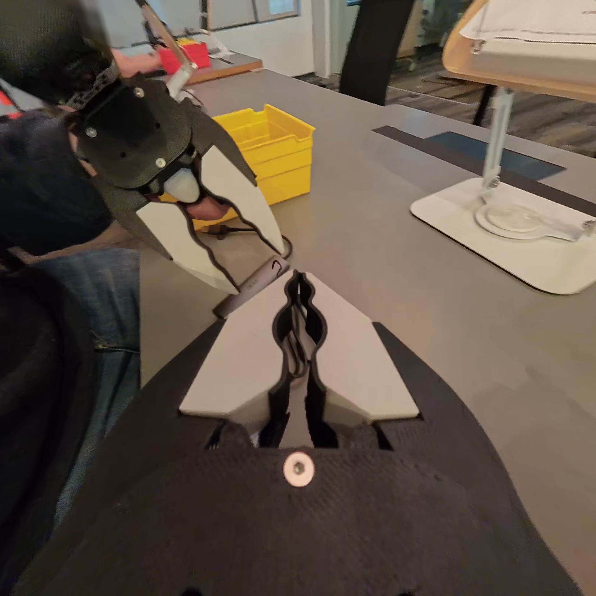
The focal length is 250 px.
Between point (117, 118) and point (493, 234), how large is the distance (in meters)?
0.41

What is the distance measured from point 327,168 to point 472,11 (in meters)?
0.28

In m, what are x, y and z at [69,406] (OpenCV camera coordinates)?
(-0.220, 0.105, 0.241)

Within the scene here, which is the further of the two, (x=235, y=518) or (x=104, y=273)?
(x=104, y=273)

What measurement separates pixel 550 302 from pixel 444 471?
1.013 ft

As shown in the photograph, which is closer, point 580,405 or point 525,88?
point 580,405

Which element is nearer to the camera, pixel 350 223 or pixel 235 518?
pixel 235 518

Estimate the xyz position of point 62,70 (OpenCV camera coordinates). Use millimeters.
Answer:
(-96, -93, 102)

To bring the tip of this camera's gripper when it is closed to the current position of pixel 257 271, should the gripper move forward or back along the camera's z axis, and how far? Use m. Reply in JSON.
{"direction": "forward", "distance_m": 0.163}

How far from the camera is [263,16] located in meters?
3.79

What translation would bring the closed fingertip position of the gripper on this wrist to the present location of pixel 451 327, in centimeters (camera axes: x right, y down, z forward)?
(15.5, 4.4, 10.0)

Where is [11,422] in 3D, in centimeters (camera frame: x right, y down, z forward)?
(-22.5, 9.7, 19.6)

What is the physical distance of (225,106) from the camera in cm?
98.9

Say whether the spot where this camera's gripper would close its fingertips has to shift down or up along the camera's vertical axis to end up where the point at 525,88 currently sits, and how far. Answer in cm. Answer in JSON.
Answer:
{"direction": "up", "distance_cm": 19.0}

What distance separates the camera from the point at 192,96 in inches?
46.83

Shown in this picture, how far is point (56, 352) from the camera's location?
10.13 inches

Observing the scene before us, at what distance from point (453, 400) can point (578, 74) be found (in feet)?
1.02

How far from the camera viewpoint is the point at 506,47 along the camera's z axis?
0.778 ft

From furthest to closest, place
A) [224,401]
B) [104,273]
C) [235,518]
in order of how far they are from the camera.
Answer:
[104,273]
[224,401]
[235,518]

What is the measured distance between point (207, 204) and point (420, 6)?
5.30 metres

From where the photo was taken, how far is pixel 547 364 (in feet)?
0.72

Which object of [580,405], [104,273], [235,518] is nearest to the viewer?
[235,518]

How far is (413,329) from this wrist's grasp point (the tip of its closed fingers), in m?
0.16

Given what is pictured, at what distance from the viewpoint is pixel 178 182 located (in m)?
0.20

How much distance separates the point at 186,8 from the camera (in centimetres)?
344.9

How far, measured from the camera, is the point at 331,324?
0.307ft

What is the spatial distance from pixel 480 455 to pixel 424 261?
0.973 feet
